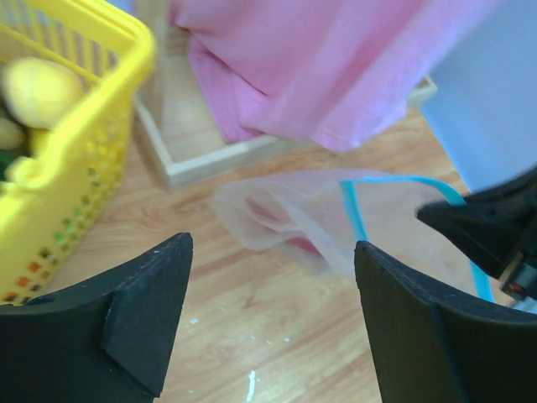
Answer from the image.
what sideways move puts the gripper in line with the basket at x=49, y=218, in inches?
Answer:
7.4 inches left
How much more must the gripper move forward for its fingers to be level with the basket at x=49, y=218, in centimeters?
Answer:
About 7.7 centimeters
